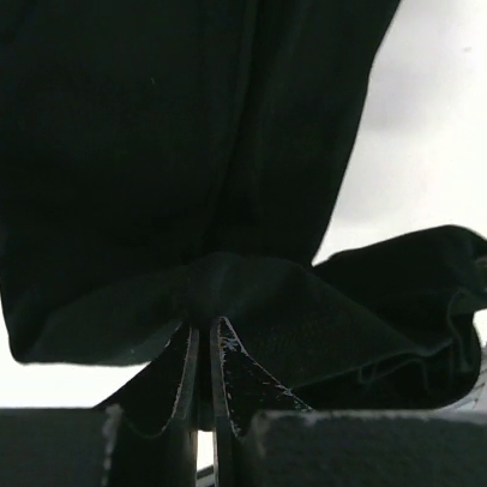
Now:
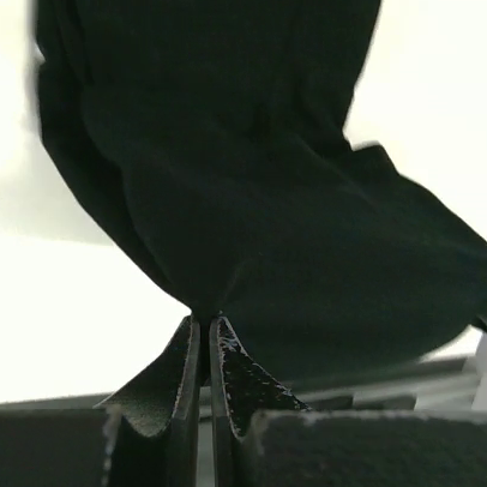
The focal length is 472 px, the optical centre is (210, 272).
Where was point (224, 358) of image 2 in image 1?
on the gripper
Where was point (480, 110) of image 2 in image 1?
[475, 118]
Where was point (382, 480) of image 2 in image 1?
on the gripper
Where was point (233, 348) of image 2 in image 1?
on the gripper
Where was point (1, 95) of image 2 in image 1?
out of view
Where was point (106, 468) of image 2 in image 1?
on the gripper
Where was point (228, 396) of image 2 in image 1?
on the gripper
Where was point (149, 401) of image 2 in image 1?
on the gripper
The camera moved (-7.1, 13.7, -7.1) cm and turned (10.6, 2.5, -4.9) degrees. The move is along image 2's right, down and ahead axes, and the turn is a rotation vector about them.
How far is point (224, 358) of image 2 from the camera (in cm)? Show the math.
Match in image 1: it moves with the camera, so can't triangulate
Estimated depth ≈ 10.5 cm
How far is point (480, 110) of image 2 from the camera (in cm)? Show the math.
Match in image 1: (475, 118)
Lens distortion: small
Corrected for the turn = (475, 118) rotated by (-10.6, -2.5, 4.9) degrees = (447, 233)
Shift in y = 233 - 110 = 123 px
Pixels from centre = 233 - 272 = -39 px
Depth = (focal length * move down - pixels from centre * move ahead) / shift = (472 * 13.7 - (-39) * (-7.1)) / 123 = (6466.4 - 276.9) / 123 = 6189.5 / 123 = 50.3 cm
